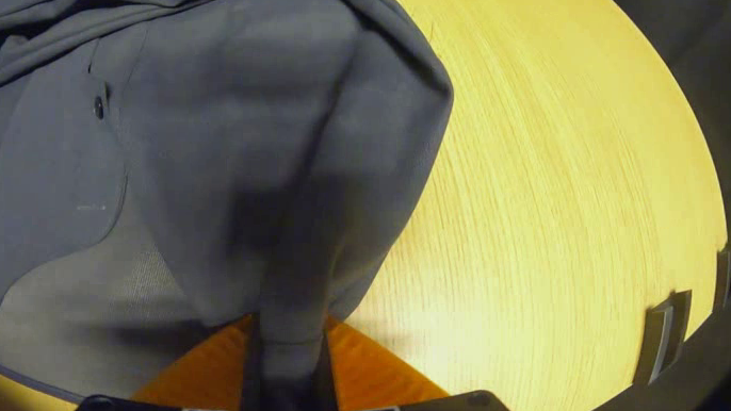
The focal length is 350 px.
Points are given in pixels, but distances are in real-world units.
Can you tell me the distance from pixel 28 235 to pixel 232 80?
156 millimetres

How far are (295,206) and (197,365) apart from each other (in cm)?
8.6

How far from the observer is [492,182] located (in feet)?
0.57

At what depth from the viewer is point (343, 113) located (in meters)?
0.17

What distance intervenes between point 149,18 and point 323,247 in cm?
21.1

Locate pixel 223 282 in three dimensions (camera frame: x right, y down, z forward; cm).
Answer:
(-5.9, 3.9, 13.4)

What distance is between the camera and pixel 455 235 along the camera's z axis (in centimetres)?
16.1

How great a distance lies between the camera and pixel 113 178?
136 mm

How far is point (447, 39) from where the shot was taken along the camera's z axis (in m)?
0.20

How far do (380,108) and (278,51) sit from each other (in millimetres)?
73

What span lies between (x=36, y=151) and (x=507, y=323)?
28.4 centimetres

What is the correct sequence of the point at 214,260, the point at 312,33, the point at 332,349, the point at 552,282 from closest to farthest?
the point at 332,349 → the point at 214,260 → the point at 552,282 → the point at 312,33

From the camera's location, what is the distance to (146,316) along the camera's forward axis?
0.12 meters

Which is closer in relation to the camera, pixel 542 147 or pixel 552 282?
pixel 552 282

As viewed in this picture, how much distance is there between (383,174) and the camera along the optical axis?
15.9 centimetres

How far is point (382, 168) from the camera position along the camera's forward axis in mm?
159

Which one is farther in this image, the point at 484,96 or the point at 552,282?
the point at 484,96

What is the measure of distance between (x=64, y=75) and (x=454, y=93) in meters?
0.26

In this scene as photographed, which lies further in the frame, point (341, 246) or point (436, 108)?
point (436, 108)

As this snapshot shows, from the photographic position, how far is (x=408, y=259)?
15.5 cm

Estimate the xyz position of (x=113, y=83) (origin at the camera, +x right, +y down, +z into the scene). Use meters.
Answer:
(-0.148, -0.083, 0.151)

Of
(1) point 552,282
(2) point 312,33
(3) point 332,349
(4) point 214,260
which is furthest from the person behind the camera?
(2) point 312,33

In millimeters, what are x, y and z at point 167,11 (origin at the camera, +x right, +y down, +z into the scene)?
(-128, -153, 170)
